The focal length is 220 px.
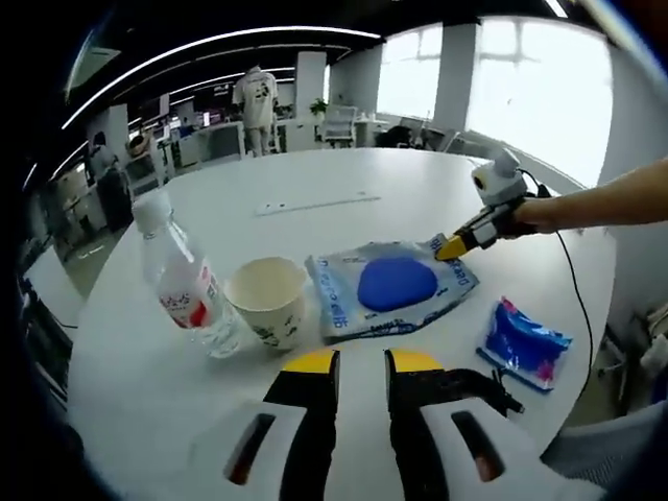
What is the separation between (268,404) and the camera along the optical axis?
6.1cm

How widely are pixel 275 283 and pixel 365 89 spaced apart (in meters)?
4.84

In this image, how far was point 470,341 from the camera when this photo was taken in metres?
0.23

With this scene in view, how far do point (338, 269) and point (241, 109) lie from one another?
258.8 centimetres

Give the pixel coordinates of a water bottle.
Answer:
(186,284)

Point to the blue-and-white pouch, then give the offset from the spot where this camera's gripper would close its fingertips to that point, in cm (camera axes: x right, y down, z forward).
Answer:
(392,293), offset (4.7, -0.7, 13.8)

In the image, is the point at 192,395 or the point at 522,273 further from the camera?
the point at 522,273

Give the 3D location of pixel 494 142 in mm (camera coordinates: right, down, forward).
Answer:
(1527, -1269, 1845)

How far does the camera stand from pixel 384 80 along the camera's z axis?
3089 mm

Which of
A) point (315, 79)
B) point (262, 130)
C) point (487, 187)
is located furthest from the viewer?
point (315, 79)

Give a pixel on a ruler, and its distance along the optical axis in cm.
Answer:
(318, 203), 47.8 cm

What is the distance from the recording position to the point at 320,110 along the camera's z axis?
2792mm

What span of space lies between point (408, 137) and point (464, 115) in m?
0.83

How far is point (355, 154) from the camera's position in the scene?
0.88 m

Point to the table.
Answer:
(126,356)

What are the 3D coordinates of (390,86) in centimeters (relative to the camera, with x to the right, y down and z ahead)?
(61.8, -303.2, 301.3)

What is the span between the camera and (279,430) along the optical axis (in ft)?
0.16

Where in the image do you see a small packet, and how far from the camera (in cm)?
[524,344], 19.4 cm

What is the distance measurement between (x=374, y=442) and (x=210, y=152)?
2272 mm

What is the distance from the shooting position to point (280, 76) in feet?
12.45

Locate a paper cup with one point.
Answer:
(268, 300)

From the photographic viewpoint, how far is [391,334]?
23.3cm

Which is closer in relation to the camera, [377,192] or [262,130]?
[377,192]
